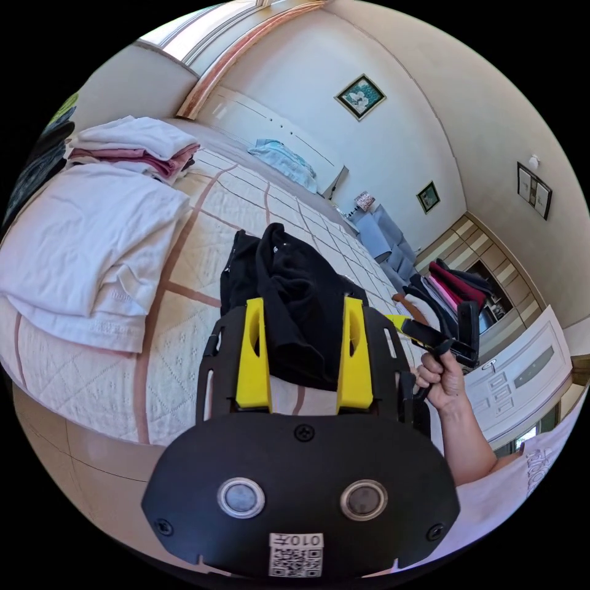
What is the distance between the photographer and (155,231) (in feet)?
0.416

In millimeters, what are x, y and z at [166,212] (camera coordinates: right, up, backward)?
(-142, 95, -139)

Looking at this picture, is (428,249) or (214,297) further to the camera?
(428,249)

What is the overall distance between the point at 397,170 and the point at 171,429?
127.69 inches

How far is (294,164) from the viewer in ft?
4.732

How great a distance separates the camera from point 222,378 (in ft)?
0.224

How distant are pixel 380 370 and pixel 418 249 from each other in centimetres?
451.6

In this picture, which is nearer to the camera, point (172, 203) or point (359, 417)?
point (359, 417)

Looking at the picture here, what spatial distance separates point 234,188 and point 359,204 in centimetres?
231.5

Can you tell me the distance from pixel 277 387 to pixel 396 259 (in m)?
3.316

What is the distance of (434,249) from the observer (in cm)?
327.1

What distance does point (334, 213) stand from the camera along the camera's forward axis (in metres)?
1.493

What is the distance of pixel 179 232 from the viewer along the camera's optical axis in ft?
0.705

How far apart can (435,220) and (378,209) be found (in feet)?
5.842

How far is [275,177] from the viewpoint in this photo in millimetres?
996

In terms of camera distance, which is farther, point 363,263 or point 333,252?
point 363,263

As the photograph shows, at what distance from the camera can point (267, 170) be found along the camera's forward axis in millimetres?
1025

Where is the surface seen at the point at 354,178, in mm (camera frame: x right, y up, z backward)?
(813, 1743, -2032)

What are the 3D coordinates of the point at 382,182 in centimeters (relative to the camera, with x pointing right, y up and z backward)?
(130.0, 181.6, -209.8)

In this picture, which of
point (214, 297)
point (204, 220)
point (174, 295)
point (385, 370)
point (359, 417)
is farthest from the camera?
point (204, 220)

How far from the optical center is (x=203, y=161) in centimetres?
44.7

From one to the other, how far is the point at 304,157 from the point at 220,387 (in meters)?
2.433

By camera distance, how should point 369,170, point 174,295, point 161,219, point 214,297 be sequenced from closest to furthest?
point 161,219, point 174,295, point 214,297, point 369,170
